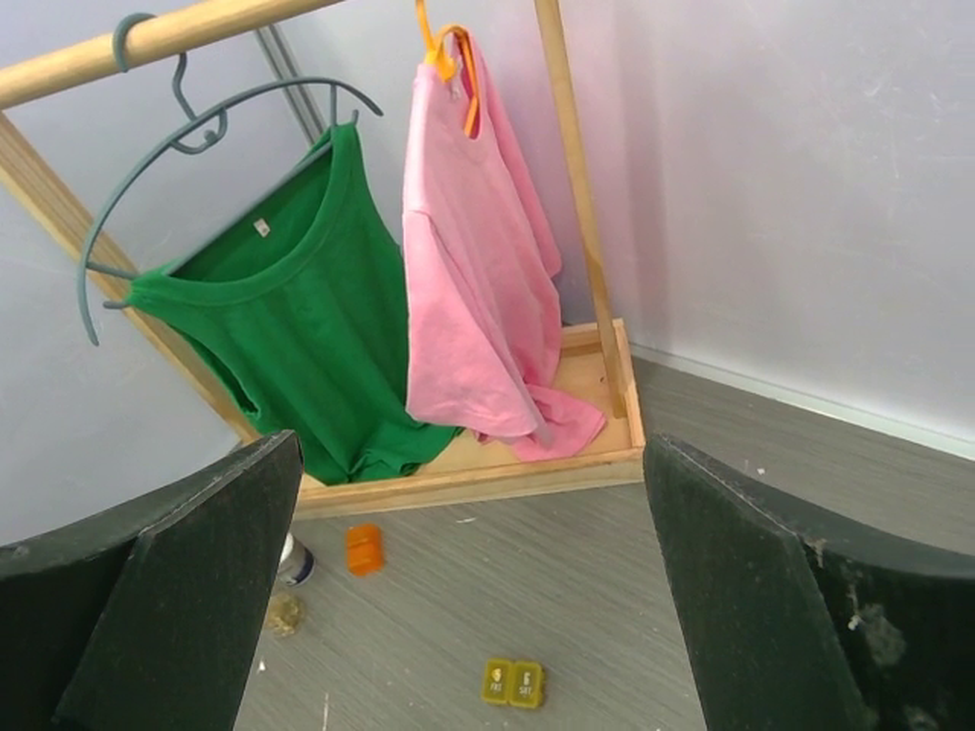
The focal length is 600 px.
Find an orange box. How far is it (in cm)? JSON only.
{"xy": [363, 539], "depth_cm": 75.3}
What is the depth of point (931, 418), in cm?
66.5
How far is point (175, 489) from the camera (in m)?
0.10
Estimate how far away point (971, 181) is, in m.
0.49
